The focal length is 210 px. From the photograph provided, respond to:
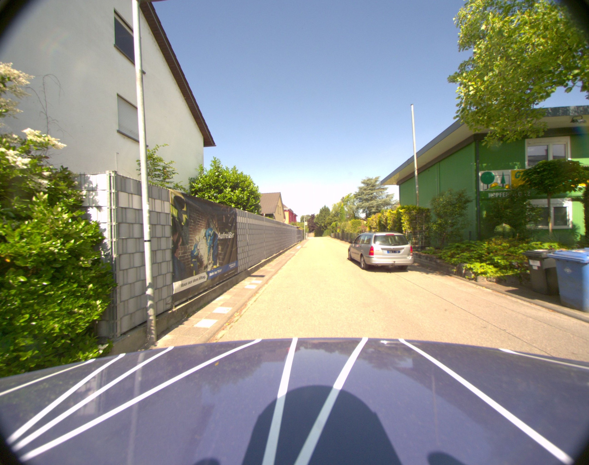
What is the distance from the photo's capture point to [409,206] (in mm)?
16989

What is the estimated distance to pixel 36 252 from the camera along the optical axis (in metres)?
1.90

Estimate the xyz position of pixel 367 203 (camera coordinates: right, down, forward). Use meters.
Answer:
(20.93, -9.26, 60.63)

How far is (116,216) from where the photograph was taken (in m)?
2.62

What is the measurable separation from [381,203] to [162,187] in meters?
56.9

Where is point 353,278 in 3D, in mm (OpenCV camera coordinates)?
(2198, 1662, 7924)

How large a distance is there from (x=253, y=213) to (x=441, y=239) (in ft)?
32.1

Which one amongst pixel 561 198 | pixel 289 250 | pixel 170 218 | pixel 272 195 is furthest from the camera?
pixel 272 195

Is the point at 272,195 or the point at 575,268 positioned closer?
the point at 575,268

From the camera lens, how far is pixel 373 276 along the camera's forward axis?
700 centimetres

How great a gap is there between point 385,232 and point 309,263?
6012mm

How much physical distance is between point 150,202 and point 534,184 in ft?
42.9

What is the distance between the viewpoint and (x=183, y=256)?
3929 mm

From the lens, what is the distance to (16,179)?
6.08 ft

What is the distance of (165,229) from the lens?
11.4 feet

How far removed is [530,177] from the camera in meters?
8.51

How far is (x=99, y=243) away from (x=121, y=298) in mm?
741

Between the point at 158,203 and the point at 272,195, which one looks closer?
the point at 158,203

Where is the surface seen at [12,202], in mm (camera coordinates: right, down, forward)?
(-2674, -302, 1951)

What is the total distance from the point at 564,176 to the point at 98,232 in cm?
1366

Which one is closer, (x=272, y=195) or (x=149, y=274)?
(x=149, y=274)

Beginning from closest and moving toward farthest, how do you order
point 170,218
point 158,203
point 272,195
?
point 158,203 < point 170,218 < point 272,195

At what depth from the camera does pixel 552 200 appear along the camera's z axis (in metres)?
8.39
